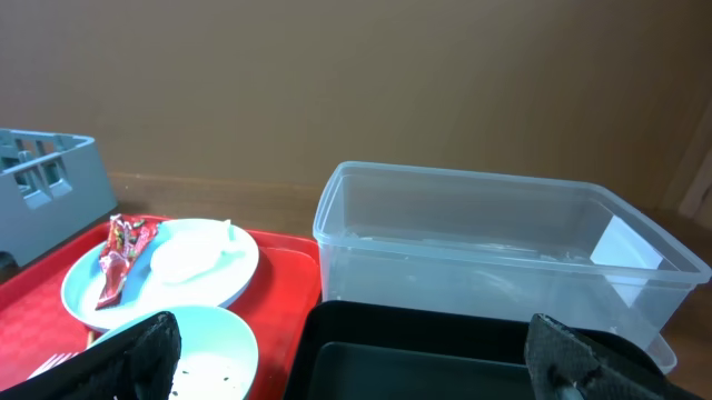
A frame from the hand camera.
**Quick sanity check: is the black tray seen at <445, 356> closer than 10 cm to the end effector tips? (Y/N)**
N

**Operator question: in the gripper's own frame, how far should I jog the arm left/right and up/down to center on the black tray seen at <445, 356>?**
right 7.9 cm; down 18.2 cm

